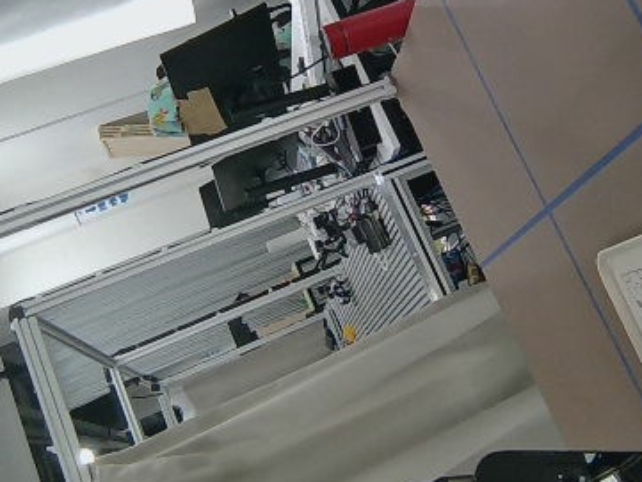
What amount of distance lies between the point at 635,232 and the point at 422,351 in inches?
45.48

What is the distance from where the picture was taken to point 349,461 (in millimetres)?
1985

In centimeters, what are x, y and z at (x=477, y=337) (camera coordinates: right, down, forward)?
(38.5, 23.7, 201.9)

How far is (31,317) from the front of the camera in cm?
203.8

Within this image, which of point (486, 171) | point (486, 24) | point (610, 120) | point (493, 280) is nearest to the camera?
point (610, 120)

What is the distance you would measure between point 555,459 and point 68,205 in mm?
1216

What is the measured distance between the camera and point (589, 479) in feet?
1.273

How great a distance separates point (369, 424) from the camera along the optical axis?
1.990 meters

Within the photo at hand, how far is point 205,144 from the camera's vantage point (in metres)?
1.493

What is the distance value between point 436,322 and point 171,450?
0.674 meters

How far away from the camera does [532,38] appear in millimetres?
951

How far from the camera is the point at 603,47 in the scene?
0.809m

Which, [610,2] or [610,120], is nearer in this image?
[610,2]

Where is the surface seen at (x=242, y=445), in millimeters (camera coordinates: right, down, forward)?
(-176, 469, 1970)

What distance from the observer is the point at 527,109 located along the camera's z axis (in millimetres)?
1038

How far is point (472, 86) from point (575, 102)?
29.1cm

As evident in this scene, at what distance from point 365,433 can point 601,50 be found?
1.352 meters

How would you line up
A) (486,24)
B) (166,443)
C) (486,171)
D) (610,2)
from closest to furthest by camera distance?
1. (610,2)
2. (486,24)
3. (486,171)
4. (166,443)

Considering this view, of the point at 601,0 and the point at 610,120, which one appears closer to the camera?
the point at 601,0

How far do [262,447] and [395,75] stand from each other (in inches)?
37.19

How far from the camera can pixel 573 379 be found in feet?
4.155

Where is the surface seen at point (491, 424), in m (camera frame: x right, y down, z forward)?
(0.411, 0.441, 1.985)

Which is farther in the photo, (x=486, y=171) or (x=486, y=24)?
(x=486, y=171)
